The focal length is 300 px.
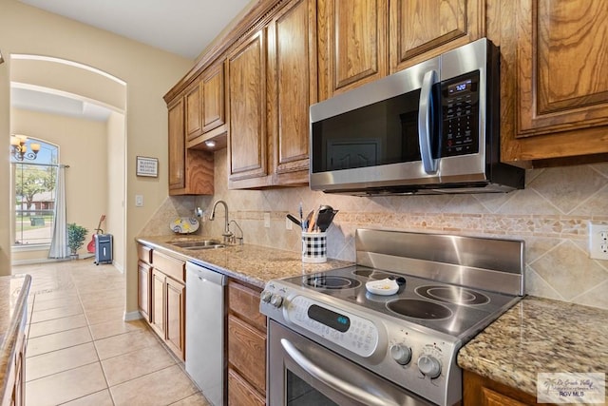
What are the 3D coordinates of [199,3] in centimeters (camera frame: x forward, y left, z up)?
(260, 90, 173)

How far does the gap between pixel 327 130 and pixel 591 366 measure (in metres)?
1.14

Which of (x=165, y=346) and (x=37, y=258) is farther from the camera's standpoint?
(x=37, y=258)

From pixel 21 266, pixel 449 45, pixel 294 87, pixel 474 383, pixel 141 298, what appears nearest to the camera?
pixel 474 383

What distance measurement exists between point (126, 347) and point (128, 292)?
75cm

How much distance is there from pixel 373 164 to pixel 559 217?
655 millimetres

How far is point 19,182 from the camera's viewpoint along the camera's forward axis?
609 cm

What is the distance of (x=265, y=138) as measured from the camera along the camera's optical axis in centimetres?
189

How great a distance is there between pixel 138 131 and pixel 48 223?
5.04 meters

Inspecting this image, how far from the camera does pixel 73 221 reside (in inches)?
255

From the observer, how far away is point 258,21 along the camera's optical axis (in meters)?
1.95

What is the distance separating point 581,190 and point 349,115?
0.86m

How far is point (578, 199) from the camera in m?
1.00

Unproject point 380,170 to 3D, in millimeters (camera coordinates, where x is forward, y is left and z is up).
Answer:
(1166, -298, 126)

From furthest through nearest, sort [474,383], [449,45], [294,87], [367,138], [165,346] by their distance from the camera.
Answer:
[165,346] → [294,87] → [367,138] → [449,45] → [474,383]

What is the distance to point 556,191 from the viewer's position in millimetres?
1042

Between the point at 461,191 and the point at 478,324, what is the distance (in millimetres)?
575

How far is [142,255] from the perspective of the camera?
300 cm

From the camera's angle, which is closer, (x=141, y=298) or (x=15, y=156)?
(x=141, y=298)

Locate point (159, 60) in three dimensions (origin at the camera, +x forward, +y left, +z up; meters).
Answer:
(3.34, 1.62, 1.59)

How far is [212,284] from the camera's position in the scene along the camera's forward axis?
1707 millimetres

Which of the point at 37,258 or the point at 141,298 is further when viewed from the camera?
the point at 37,258

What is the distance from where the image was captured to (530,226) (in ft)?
3.58
